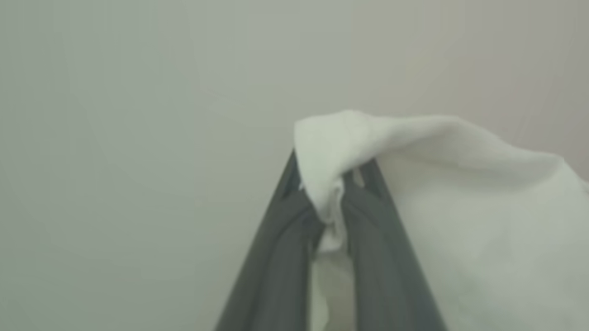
**Question:** Please verify whether the lens is less than 7 inches from the pale plain backdrop @ (71, 27).
**Answer:** no

**Question:** How far off is the point at (192, 191) from whoever took this picture in inches? Just the number.
**Answer:** 11.8

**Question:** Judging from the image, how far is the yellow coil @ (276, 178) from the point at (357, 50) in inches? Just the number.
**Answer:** not in view

